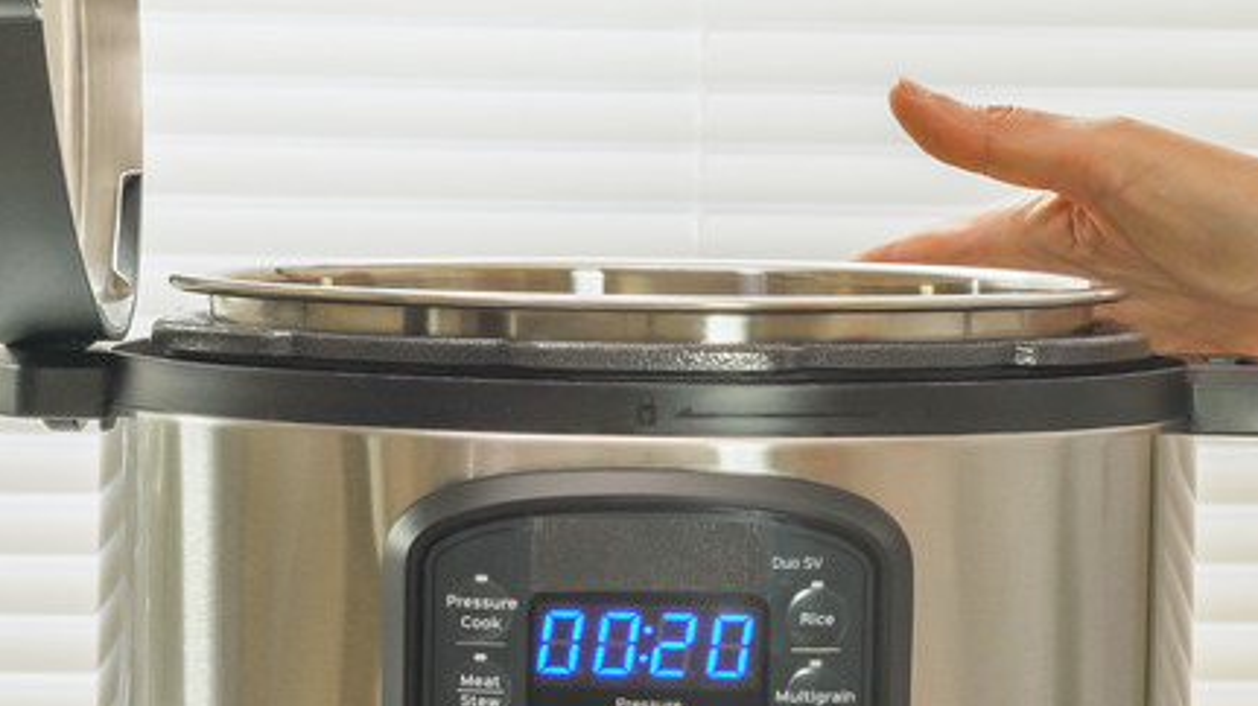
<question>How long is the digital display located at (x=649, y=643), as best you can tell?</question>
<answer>6.4 cm</answer>
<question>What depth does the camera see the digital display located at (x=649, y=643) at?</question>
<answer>107.4 cm</answer>
